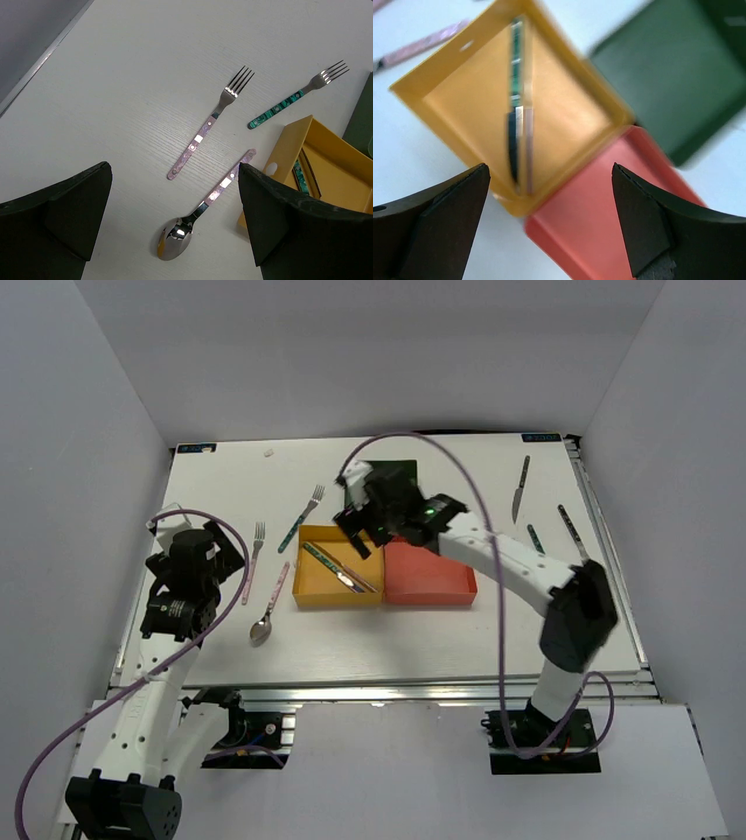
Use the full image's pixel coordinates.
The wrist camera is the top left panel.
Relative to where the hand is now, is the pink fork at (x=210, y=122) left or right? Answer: right
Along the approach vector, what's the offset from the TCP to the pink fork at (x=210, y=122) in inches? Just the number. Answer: 6.7
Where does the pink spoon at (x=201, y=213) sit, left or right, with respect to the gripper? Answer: right
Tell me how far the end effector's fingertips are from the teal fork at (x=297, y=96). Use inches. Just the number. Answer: 12.7
